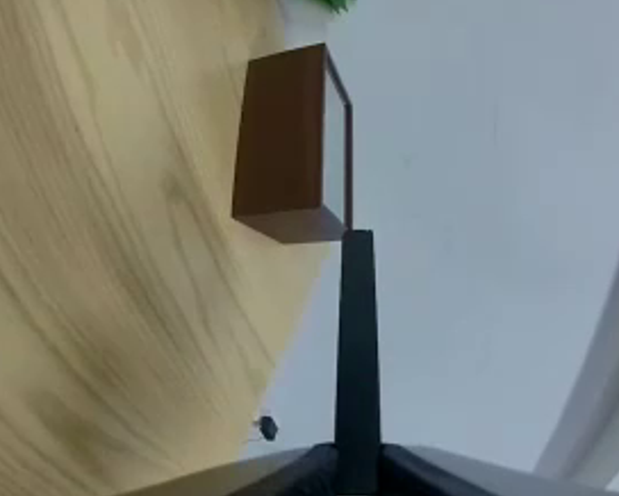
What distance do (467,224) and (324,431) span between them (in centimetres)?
84.7

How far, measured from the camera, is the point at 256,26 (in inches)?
16.92

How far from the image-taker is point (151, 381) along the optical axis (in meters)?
0.24

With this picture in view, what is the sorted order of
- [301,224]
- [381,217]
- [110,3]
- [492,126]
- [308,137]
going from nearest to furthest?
[110,3]
[308,137]
[301,224]
[492,126]
[381,217]

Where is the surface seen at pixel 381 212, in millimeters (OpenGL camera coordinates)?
(134, 68, -640)

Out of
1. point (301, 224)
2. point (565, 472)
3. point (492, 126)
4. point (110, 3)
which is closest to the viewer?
point (110, 3)

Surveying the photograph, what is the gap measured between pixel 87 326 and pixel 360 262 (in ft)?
0.57

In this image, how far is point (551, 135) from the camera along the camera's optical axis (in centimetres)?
48.5

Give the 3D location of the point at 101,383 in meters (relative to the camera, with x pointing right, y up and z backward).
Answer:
(-0.138, -0.085, -0.201)

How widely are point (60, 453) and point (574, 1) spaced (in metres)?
0.77

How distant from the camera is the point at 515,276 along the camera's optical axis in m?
0.63

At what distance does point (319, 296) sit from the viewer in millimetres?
772

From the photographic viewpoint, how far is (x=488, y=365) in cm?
75.7

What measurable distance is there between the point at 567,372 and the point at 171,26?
1.04m

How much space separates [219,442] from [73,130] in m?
0.29

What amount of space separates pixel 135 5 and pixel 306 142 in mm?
197

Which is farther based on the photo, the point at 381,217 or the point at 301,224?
the point at 381,217

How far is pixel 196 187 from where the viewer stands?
31.4 cm

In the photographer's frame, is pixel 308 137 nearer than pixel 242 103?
Yes

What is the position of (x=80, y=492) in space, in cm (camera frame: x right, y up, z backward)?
(-14.7, -14.6, -16.6)

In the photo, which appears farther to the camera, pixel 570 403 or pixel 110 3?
pixel 570 403

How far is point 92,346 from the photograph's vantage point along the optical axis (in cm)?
19.9

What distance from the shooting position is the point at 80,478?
16.9 cm
